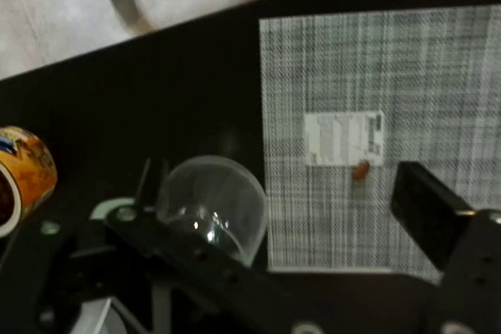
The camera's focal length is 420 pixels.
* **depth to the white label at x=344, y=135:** 34.6 centimetres.
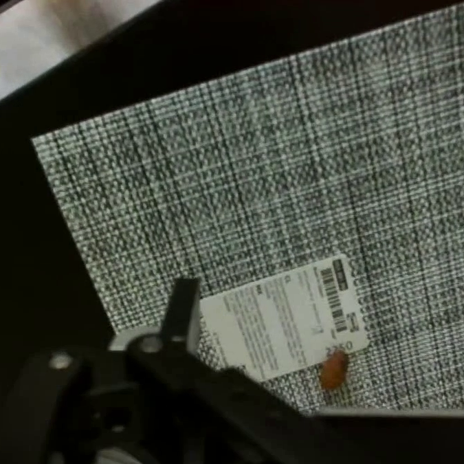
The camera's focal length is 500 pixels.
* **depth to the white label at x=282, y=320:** 20.6 centimetres.
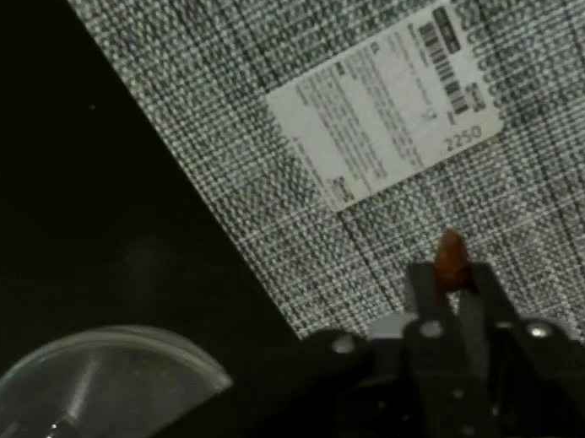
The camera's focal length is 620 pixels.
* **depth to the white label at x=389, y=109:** 19.3 centimetres.
